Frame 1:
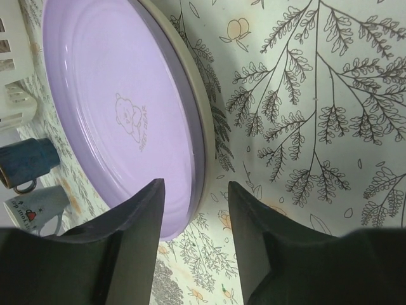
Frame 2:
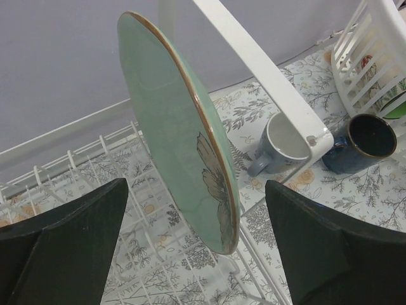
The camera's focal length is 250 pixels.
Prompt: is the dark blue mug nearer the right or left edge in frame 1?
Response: Left

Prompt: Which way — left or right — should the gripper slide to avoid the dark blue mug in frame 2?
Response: Left

